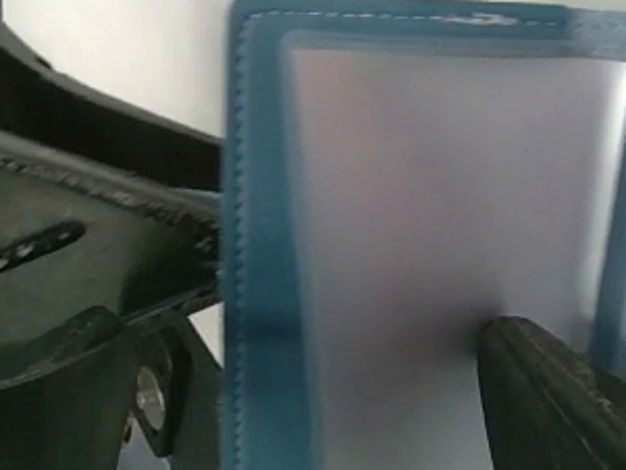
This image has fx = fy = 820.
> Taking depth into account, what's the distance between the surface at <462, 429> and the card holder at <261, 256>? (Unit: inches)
Looks like 2 inches.
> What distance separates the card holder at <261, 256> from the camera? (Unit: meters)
Maybe 0.14 meters.
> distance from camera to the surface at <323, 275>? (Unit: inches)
Around 5 inches.
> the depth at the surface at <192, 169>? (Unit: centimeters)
22 centimeters from the camera.
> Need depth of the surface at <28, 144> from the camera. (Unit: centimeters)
Looks like 15 centimeters.
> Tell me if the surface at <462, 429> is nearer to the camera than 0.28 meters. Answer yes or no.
yes
